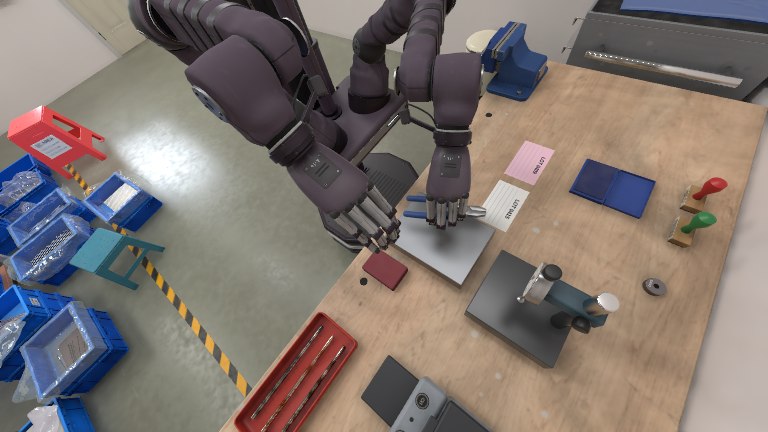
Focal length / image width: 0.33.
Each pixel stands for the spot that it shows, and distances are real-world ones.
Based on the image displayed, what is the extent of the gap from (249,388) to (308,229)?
90.1 cm

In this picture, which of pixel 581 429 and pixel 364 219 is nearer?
pixel 364 219

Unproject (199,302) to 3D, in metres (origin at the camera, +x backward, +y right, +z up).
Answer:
(-1.664, -1.127, -0.529)

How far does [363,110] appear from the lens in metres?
1.019

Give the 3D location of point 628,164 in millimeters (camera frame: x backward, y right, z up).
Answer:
(-650, 584, 123)

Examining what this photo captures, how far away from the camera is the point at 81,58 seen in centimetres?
338.5

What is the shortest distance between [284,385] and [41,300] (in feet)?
7.042

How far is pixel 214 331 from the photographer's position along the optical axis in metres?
1.557

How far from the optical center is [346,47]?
2759mm

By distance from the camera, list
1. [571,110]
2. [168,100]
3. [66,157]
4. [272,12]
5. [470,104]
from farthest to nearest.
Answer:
[168,100] → [66,157] → [272,12] → [571,110] → [470,104]

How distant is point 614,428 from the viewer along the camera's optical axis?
43.6 cm

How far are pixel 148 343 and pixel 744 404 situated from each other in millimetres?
2283

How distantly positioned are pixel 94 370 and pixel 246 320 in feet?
2.707

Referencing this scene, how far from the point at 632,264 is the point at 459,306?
353 millimetres

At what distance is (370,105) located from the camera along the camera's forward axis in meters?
1.004

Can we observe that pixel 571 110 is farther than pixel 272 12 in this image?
No

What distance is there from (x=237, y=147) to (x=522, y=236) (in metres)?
2.383

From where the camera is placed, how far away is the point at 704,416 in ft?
1.313

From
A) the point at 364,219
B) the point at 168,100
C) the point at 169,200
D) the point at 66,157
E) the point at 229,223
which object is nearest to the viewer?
the point at 364,219

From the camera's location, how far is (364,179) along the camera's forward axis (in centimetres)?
36.3

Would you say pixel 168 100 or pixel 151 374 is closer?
pixel 151 374

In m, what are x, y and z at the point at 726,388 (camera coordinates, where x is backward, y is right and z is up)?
(-0.393, 0.494, -0.249)

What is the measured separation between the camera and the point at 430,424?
40.1 cm
